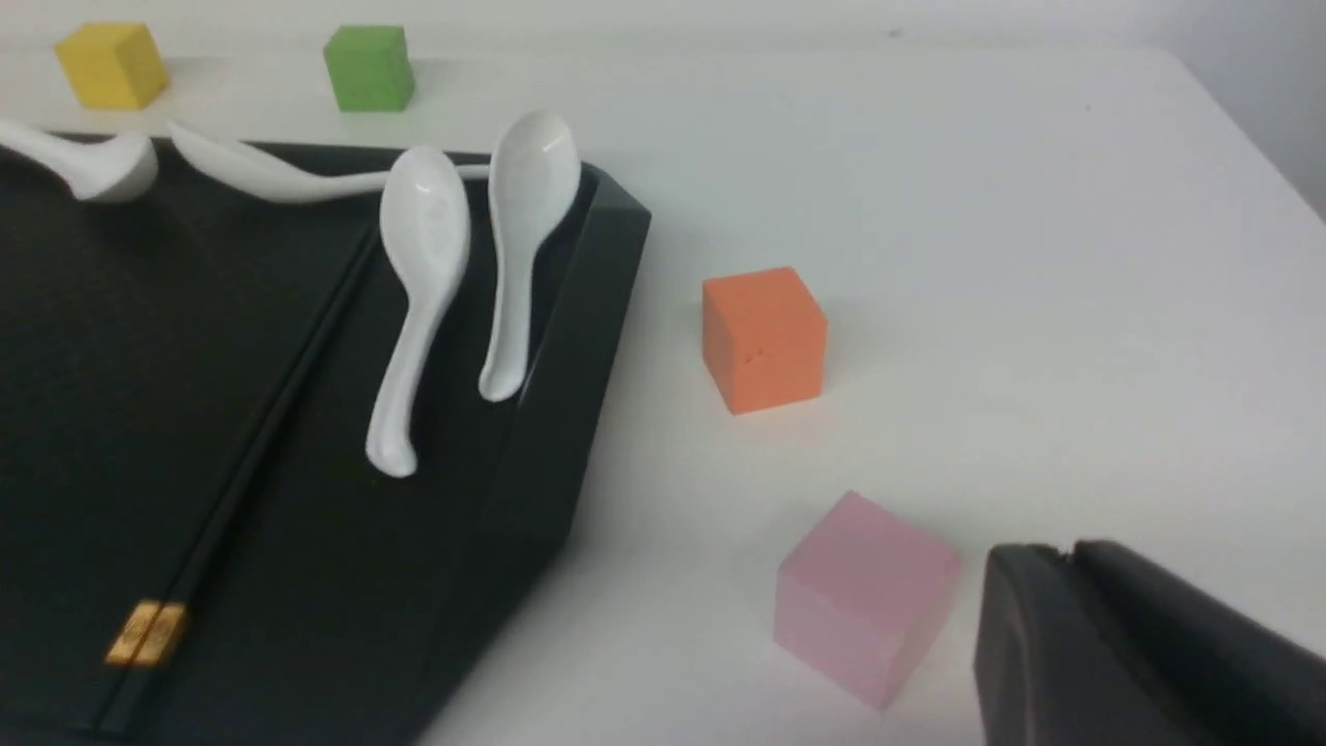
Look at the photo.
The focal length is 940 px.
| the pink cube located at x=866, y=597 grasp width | 44 millimetres |
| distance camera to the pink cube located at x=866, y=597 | 235 millimetres |
